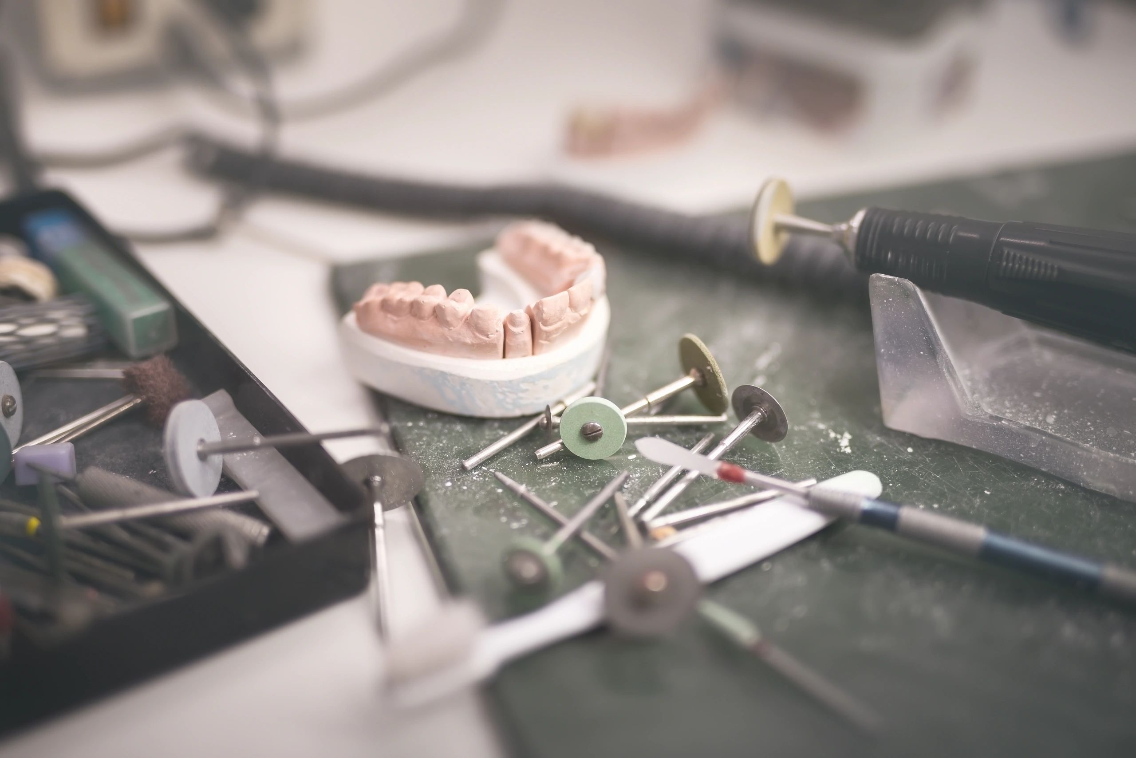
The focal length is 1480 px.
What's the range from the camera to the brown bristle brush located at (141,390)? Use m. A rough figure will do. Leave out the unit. 0.35
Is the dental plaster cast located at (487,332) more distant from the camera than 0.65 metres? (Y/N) N
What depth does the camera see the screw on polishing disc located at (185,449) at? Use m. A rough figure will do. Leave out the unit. 0.31
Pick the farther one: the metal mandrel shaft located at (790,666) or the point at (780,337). point at (780,337)
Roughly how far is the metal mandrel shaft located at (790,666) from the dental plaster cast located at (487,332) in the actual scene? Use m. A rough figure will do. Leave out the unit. 0.11
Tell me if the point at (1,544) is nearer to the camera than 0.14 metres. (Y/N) N
